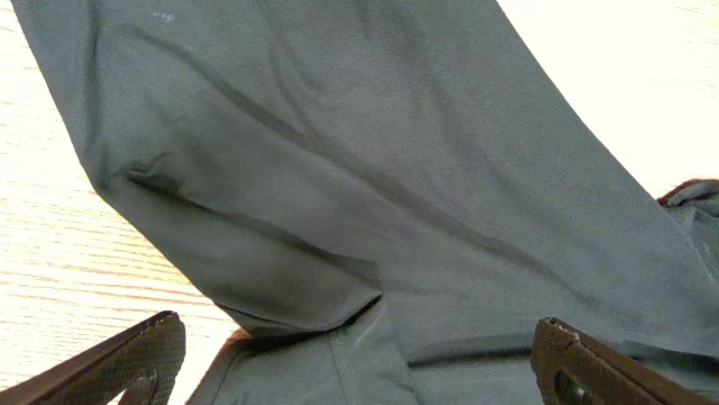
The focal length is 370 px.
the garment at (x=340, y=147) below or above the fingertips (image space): above
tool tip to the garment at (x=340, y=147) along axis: 6.7 in
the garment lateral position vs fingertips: 0.5 in left
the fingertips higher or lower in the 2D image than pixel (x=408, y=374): higher
